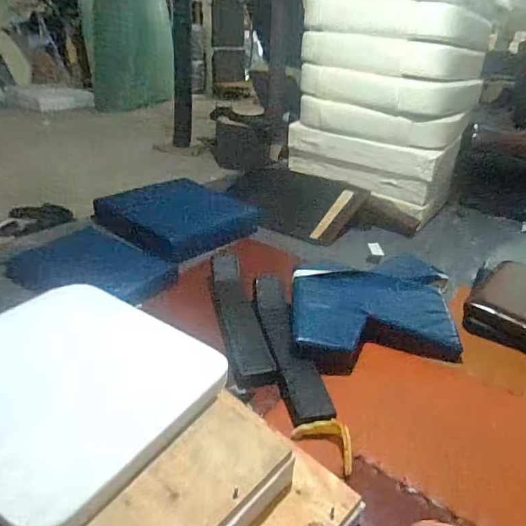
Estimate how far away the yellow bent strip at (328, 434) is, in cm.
105.5
